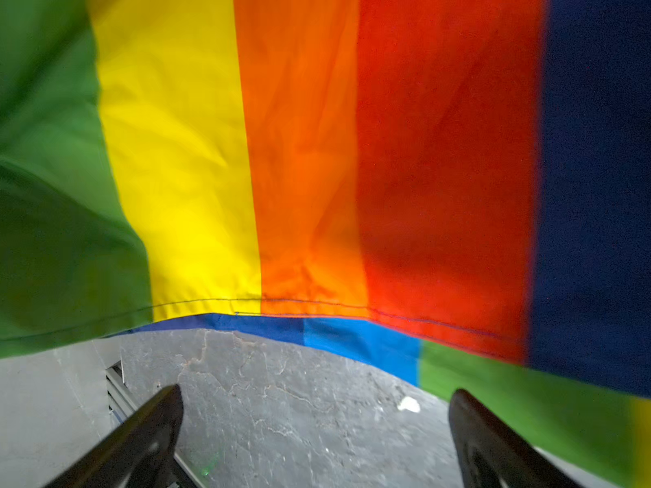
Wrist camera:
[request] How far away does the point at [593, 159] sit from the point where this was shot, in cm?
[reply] 8.9 cm
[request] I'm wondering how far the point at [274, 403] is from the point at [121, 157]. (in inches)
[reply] 7.7 in
